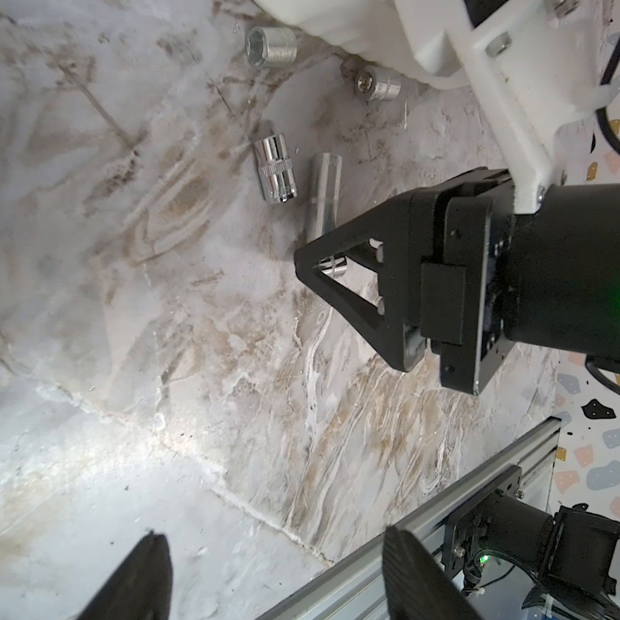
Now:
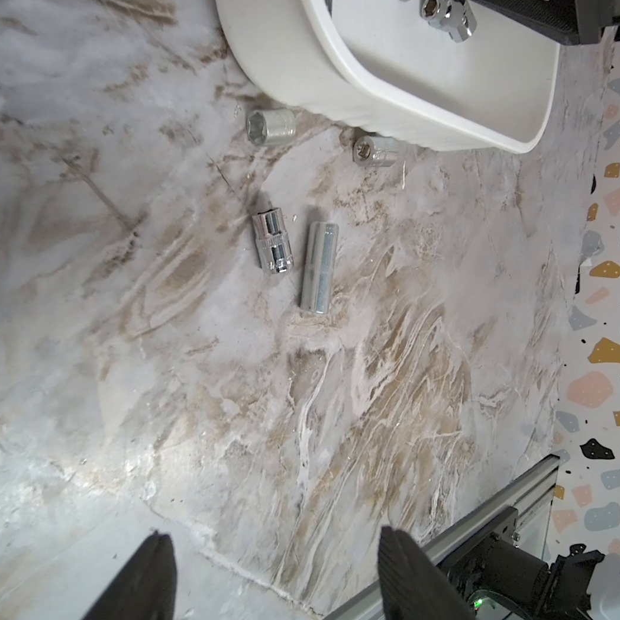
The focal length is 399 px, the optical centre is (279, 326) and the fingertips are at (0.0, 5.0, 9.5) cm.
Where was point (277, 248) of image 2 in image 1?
[281, 175]
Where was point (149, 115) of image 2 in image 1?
[146, 26]
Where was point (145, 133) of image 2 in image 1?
[143, 45]
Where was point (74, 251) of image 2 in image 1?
[73, 166]
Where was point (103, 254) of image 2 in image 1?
[103, 172]
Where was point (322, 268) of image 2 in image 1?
[326, 201]
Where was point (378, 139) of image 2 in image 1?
[379, 70]
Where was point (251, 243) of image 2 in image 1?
[254, 172]
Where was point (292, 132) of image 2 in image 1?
[293, 54]
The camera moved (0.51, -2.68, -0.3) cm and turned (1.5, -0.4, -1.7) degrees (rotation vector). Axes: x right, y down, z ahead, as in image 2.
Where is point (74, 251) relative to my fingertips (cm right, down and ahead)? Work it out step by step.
In image 1: (73, 166)
Lens distortion: small
Corrected for the turn = (73, 166) rotated by (-1.5, 0.4, 1.7) degrees = (83, 173)
Disparity in y = 173 − 251 = -78 px
Pixels from centre = 173 − 326 = -153 px
Depth = (focal length × move down − pixels from centre × move ahead) ÷ disparity = (399 × (-2.68) − (-153) × (-0.3)) ÷ (-78) = (-1069.32 − 45.9) ÷ (-78) = -1115.22 ÷ (-78) = 14.3 cm
Right of the camera ≈ -7.3 cm
Down from the camera ≈ -2.5 cm
From the fingertips = (right, down, depth) − fingertips = (-7.3, -2.5, 14.3) − (0.0, 5.0, 9.5) = (-7.3, -7.5, 4.8) cm
If I closed now, would that point be between the fingertips? no
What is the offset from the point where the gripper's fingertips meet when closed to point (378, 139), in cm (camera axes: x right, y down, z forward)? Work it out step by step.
In image 1: (379, 70)
Lens distortion: small, but non-square pixels can throw off triangulation
Depth by eye ≈ 23.9 cm
Right of the camera ≈ 5.9 cm
Down from the camera ≈ -10.5 cm
From the fingertips = (right, down, depth) − fingertips = (5.9, -10.5, 23.9) − (0.0, 5.0, 9.5) = (5.9, -15.5, 14.4) cm
If I closed now, would that point be between the fingertips? no
